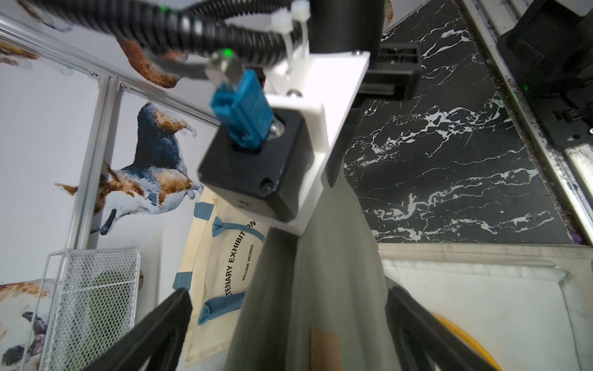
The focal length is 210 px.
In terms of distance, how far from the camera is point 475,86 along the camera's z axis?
0.37 meters

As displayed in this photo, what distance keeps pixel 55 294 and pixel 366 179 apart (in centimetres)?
65.5

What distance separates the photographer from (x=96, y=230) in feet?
1.55

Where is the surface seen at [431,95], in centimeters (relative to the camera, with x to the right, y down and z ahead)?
(28.3, -15.9, 41.4)

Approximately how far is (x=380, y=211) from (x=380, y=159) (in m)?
0.11

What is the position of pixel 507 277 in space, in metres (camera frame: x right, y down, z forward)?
(0.288, 0.120, 0.275)

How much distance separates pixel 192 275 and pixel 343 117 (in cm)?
52.8

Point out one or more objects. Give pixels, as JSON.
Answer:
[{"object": "grey canvas bag", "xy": [327, 283]}]

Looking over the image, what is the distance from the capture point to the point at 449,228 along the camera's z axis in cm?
35.8

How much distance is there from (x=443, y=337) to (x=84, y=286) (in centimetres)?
51.3

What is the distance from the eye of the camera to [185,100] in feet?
2.28

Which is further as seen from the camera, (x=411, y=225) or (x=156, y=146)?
(x=156, y=146)

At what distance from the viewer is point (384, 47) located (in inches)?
5.07

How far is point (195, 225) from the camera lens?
0.47 metres

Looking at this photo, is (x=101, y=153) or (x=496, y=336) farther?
(x=101, y=153)

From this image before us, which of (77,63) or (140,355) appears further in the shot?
(77,63)

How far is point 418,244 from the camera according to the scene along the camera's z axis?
14.89 inches

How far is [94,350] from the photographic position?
13.49 inches
